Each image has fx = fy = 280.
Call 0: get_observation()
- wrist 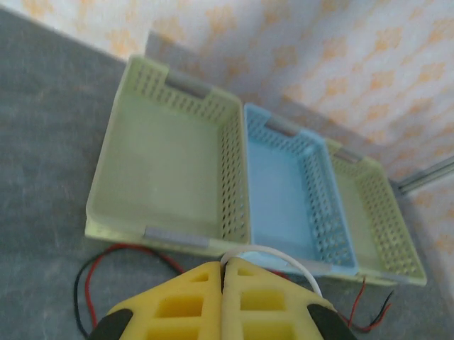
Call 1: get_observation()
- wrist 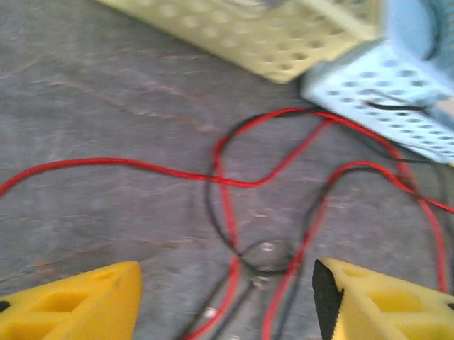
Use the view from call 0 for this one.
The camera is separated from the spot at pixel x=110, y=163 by 41.1 centimetres.
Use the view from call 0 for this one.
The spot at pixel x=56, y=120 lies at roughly 40.9 centimetres from the camera.
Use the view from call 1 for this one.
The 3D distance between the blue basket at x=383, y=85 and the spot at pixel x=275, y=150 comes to 8.6 centimetres.
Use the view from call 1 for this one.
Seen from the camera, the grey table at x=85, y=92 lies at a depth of 16.2 centimetres.
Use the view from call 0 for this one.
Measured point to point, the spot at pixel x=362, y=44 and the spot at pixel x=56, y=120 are 54.7 centimetres apart.
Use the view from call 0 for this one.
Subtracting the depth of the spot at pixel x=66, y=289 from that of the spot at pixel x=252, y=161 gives 26.3 centimetres.
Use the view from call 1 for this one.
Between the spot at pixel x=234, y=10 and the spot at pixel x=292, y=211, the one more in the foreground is the spot at pixel x=234, y=10.
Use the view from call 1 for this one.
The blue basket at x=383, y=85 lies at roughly 19.1 centimetres from the camera.
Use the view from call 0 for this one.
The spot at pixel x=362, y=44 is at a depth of 52.2 centimetres.
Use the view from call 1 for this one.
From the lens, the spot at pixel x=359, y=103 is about 21.8 centimetres away.
